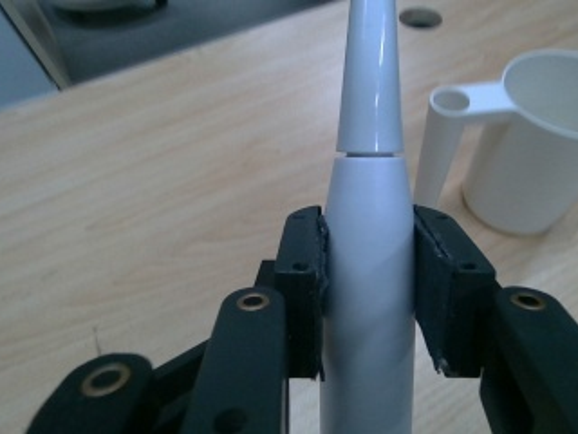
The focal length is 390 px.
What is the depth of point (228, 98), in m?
0.369
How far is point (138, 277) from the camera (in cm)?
26.2
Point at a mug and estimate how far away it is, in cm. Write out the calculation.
Position in the image: (562, 109)
Opposite edges: (498, 229), (556, 50)
Apparent size = sqrt((556 - 498)**2 + (229 - 50)**2) = 188 px
True size ~ 11.6 cm
Depth = focal length * true size / apparent size = 390 * 11.6 / 188 = 24.1 cm
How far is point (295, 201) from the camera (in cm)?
29.7
